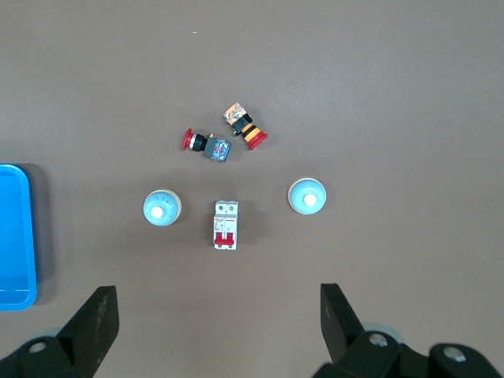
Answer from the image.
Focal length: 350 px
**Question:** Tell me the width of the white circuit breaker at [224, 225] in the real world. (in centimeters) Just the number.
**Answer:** 3.8

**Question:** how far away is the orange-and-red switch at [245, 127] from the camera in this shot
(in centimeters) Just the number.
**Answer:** 57.2

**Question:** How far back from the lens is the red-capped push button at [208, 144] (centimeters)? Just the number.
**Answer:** 57.1

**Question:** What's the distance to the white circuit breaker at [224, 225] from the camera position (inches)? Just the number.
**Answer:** 21.5

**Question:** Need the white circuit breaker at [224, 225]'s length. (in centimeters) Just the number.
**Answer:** 7.7

